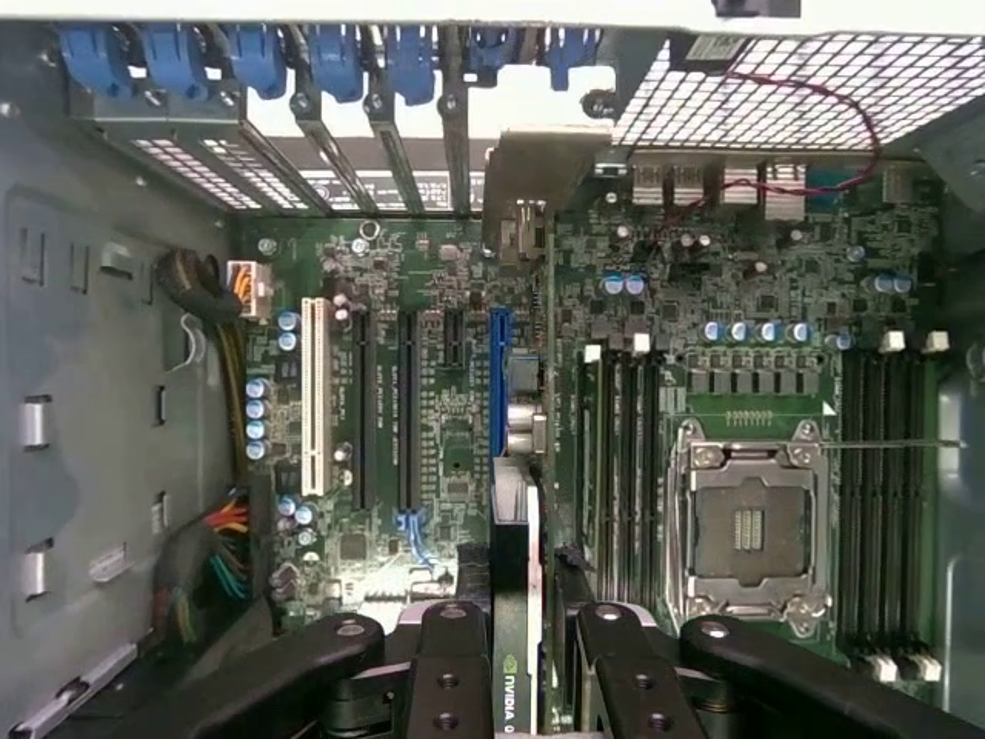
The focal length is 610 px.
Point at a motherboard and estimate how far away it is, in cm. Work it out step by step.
Pixel: (710, 377)
Edge pixels: (249, 430), (923, 440)
Size in pixels = sqrt((923 - 249)^2 + (440 - 430)^2) = 674 px
Physical size: about 30.7 cm
Distance from the camera = focal length * physical size / size in pixels = 610 * 30.7 / 674 = 27.8 cm
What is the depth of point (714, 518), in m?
0.28
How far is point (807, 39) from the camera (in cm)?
13.1
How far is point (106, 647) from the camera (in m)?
0.18
